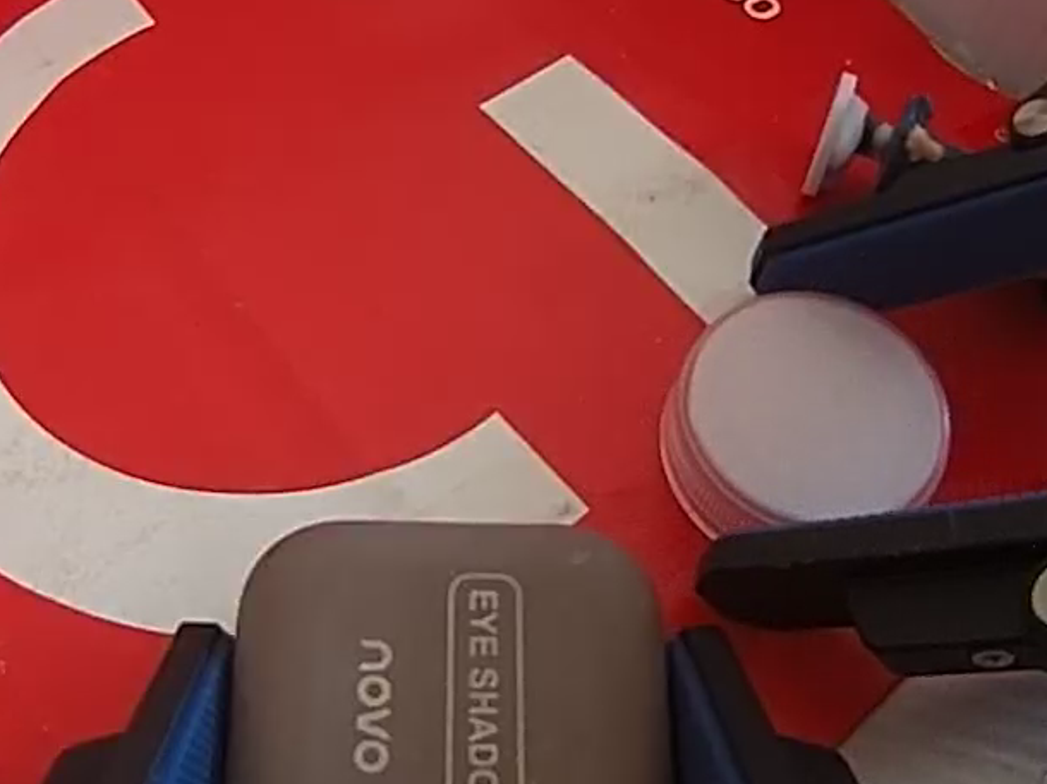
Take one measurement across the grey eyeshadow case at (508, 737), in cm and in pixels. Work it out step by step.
Real size ≈ 4.6 cm
Opposite edges: (228, 731), (668, 741)
Apparent size = √((668 − 228)² + (741 − 731)²) = 440 px
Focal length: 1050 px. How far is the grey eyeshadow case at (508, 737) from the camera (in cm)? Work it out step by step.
Depth = focal length × real size ÷ apparent size = 1050 × 4.6 ÷ 440 = 11.0 cm
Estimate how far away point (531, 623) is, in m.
0.112
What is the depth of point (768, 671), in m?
0.129
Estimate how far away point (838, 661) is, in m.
0.129
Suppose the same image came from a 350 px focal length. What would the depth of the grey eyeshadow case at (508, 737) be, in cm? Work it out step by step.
Depth = focal length × real size ÷ apparent size = 350 × 4.6 ÷ 440 = 3.7 cm
